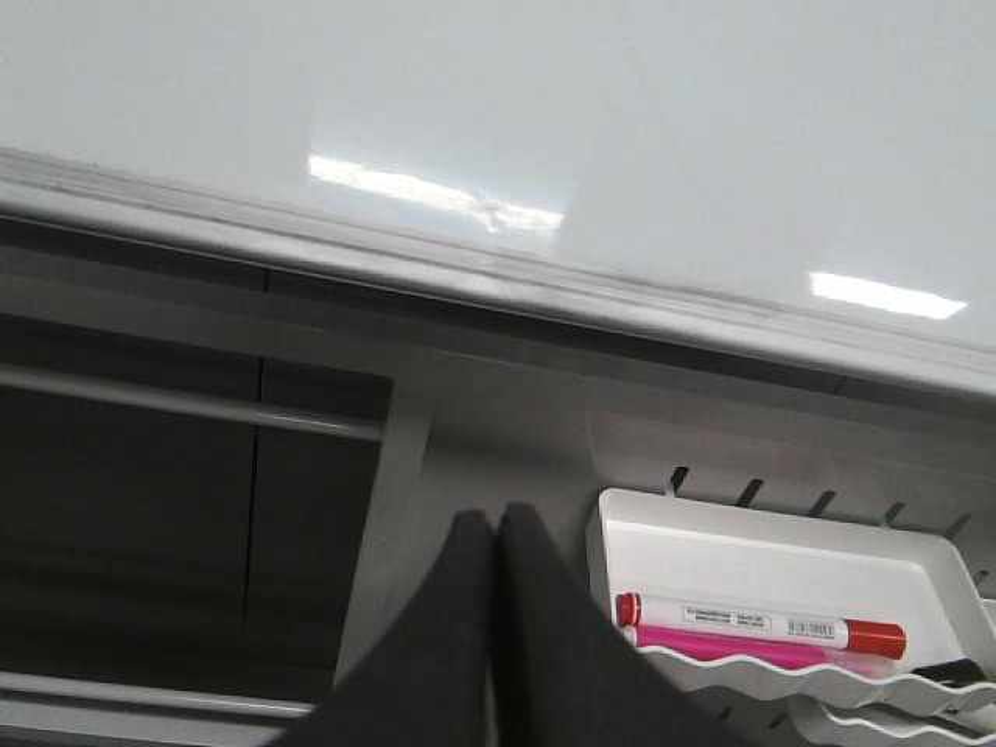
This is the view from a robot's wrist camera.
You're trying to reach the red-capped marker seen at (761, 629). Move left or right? right
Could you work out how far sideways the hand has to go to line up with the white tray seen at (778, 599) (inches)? right 5.5 inches
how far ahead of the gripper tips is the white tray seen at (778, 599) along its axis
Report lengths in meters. 0.217 meters
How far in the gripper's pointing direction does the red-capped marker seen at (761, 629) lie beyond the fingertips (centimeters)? 19.7 centimeters
